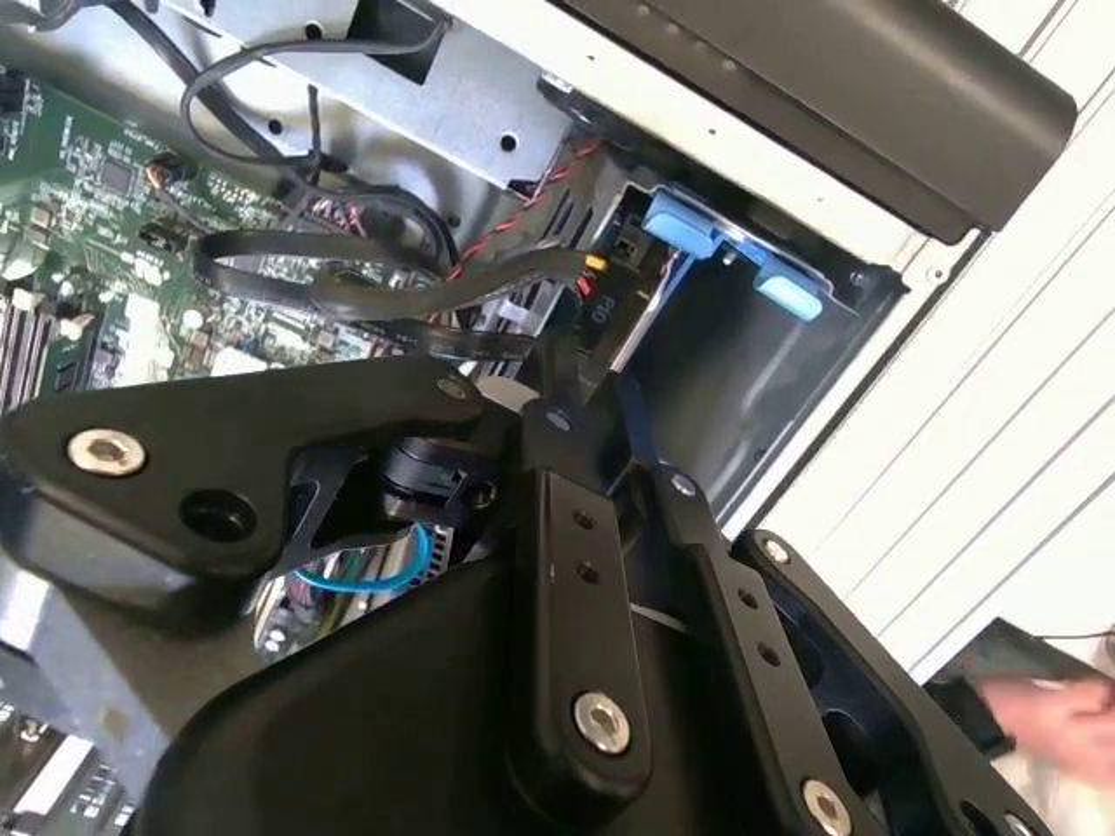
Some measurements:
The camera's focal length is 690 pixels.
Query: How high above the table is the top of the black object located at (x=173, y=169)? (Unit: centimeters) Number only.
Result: 2.2
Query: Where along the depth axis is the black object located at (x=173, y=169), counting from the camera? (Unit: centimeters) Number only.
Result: 27.8
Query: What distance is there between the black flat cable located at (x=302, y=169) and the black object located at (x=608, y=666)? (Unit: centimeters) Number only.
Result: 27.4
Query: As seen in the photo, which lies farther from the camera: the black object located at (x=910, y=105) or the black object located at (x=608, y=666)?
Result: black object located at (x=910, y=105)
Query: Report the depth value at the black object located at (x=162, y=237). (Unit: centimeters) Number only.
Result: 29.8
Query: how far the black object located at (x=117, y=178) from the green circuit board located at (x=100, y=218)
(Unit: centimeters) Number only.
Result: 2.0
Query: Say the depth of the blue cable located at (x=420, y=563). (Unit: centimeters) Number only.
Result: 25.5
